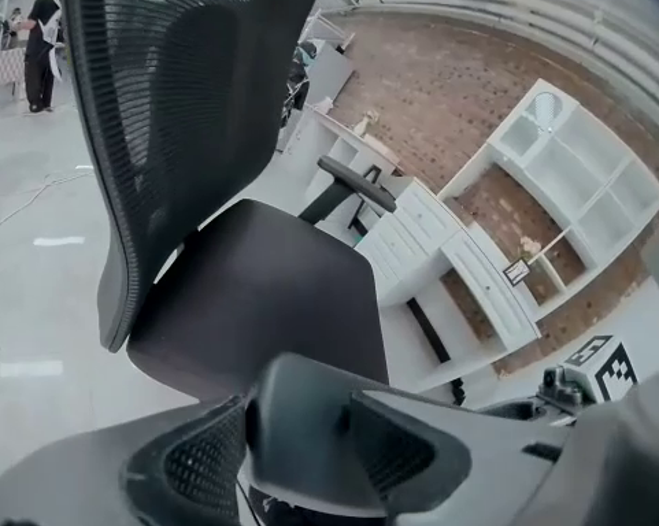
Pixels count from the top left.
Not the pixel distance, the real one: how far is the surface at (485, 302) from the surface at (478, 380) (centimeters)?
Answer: 89.5 centimeters
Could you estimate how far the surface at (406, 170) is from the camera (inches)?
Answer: 75.4 inches.
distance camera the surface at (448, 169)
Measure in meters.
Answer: Roughly 1.638 meters from the viewpoint.
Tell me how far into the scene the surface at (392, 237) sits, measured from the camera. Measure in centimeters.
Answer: Maybe 125.1 centimeters.
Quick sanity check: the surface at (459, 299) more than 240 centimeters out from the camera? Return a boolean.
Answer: false
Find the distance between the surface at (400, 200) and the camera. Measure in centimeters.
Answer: It's about 121.5 centimeters away.
